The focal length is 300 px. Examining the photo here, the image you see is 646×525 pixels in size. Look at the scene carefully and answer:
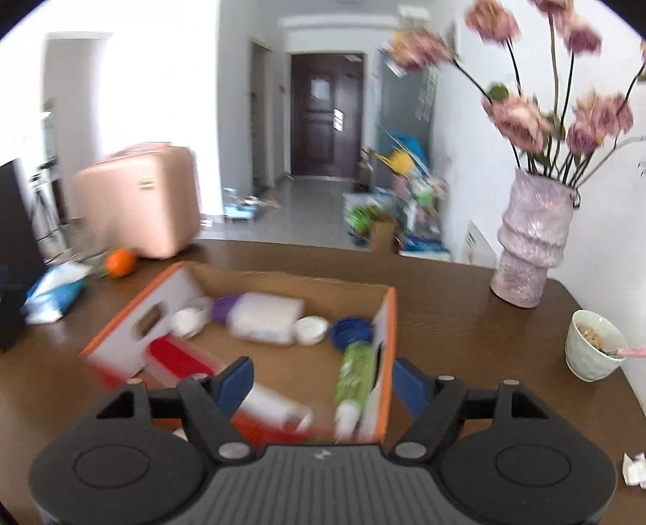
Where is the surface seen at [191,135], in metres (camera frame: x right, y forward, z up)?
(-1.254, 2.362, 1.474)

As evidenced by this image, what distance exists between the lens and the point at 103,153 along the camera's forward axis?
2510 millimetres

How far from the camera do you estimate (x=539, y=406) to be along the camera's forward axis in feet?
0.215

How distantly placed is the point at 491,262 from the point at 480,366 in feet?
2.790

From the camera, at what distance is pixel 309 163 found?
4.448 metres

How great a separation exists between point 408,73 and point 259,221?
2.105m

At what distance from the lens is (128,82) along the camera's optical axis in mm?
2052

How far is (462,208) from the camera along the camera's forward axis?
1515mm

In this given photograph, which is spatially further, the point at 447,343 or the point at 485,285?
the point at 485,285

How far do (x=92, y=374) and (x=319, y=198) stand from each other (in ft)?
11.726

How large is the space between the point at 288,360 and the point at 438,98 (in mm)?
2678

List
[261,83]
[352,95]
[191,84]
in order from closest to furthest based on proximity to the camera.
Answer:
[191,84]
[261,83]
[352,95]

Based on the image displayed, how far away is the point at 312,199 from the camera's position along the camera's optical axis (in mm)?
3632

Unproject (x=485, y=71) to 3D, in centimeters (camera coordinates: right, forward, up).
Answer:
(78.1, 100.5, 107.0)

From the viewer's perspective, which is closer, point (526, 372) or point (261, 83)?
point (526, 372)

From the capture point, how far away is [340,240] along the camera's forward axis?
2606mm

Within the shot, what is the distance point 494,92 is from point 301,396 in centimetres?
45.8

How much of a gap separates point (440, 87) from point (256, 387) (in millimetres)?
2705

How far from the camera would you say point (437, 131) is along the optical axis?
2.203m

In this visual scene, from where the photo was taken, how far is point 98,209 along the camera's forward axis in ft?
1.691

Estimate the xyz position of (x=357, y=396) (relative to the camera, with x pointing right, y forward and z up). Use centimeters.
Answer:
(3.3, 28.9, -10.6)

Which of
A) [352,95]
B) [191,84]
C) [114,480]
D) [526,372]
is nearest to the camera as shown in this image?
[114,480]

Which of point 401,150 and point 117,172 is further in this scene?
point 401,150
